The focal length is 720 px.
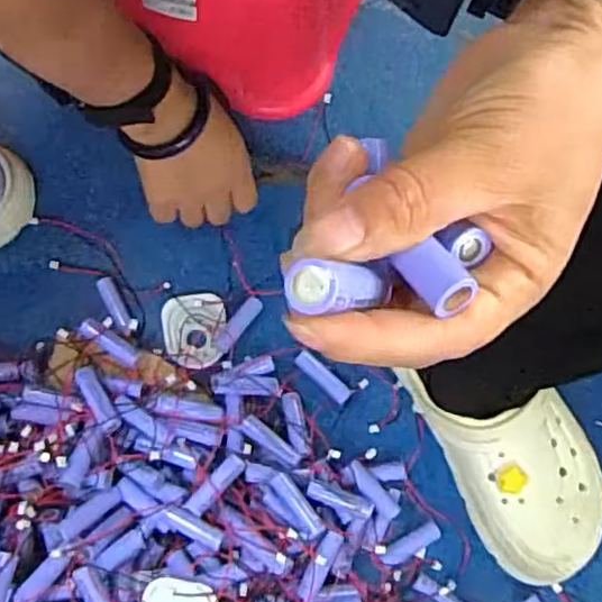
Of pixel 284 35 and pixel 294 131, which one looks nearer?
pixel 284 35

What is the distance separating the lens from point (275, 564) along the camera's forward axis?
484 mm

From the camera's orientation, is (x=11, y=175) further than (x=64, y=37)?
Yes

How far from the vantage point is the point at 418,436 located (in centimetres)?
56.2

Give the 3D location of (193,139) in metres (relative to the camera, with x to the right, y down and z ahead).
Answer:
(-0.075, -0.112, 0.502)

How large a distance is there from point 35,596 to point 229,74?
1.312 feet

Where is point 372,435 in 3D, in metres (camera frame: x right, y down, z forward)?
(0.055, 0.103, 0.554)

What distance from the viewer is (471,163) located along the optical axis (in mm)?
192

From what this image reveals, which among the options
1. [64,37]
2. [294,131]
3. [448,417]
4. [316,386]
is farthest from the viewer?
[294,131]

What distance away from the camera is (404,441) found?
55.8cm

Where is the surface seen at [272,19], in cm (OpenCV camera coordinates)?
(-2.0, -20.1, 51.7)

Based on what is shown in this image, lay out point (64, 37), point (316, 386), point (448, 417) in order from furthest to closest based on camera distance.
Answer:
point (316, 386) > point (448, 417) > point (64, 37)

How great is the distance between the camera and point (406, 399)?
1.873 feet

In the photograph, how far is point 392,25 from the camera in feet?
2.074

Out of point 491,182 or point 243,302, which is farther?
point 243,302

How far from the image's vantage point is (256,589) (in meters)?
0.492

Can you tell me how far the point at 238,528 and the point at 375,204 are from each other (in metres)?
0.357

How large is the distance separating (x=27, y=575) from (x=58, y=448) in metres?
0.088

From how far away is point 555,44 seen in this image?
209mm

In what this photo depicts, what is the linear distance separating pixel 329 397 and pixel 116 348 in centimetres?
16.4

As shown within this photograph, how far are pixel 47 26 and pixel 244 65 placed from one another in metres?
0.245

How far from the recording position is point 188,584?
46.9 cm

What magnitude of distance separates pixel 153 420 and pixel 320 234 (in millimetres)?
340
